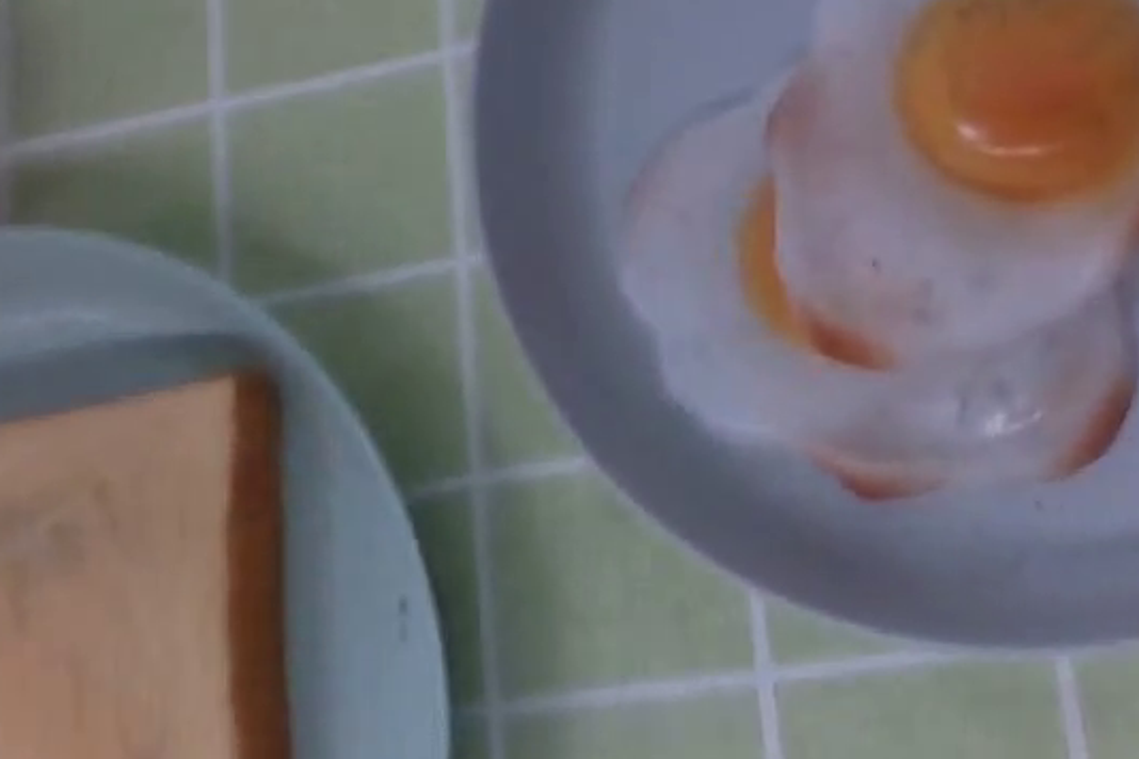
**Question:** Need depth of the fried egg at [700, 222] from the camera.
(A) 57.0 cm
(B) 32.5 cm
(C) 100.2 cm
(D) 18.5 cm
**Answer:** (B)

